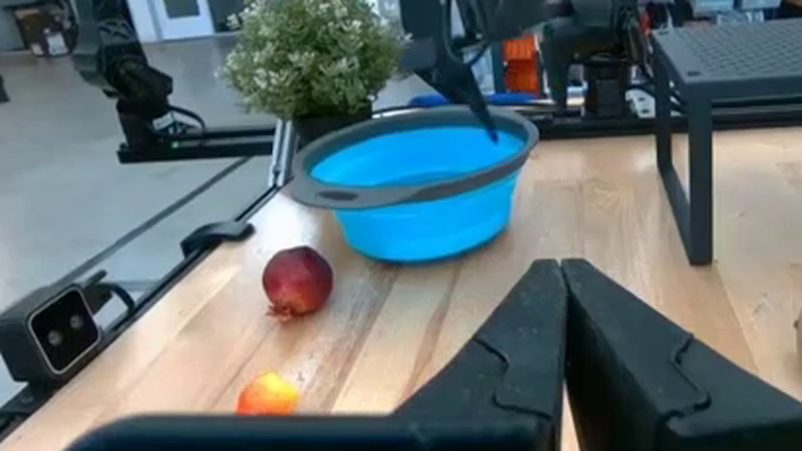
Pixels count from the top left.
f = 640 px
A stop to keep the fruit at <299, 277> from being dragged toward the gripper should go on which side of the fruit at <299, 277>, left or right, in the camera's view?
right

If the camera image were accidentally flipped horizontally twice, which side of the gripper would the fruit at <299, 277> be on, left or right?
left

